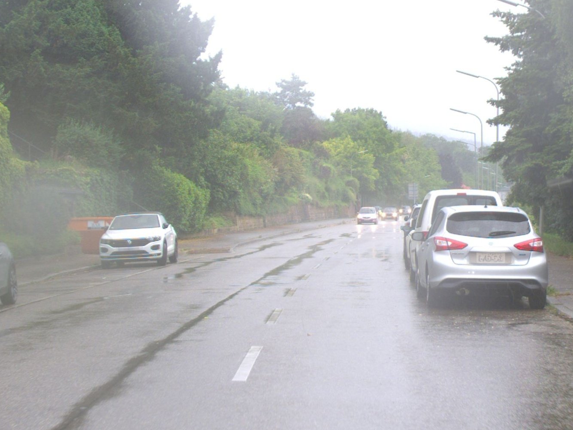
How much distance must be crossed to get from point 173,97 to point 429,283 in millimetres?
40390

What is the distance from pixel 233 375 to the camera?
1275 cm

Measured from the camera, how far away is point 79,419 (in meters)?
10.3

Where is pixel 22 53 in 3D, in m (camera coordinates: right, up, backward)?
(-10.92, 6.61, -60.99)

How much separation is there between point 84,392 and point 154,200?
5218 centimetres

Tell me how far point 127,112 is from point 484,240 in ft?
147

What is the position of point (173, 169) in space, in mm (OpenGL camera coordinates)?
(-4860, 1959, -63574)

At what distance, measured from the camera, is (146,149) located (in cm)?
6293

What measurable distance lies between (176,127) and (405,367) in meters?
52.9

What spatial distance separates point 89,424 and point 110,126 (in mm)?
53463

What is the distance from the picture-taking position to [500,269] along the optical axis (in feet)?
68.7

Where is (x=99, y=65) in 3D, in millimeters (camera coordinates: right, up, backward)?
(-7773, 6200, -61345)

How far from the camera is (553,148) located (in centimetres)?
3836

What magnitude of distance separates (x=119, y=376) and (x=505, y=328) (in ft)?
30.8

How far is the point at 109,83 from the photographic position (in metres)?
62.2

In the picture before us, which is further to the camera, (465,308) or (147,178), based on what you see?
(147,178)

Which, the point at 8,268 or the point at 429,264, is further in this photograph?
the point at 429,264

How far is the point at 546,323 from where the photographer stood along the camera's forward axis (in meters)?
18.1

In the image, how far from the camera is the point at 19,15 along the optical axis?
63352mm

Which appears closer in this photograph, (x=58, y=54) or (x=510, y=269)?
(x=510, y=269)

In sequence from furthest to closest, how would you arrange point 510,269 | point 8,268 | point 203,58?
1. point 203,58
2. point 8,268
3. point 510,269

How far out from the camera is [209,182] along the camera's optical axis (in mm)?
68121

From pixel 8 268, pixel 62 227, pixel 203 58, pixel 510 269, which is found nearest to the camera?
pixel 510 269
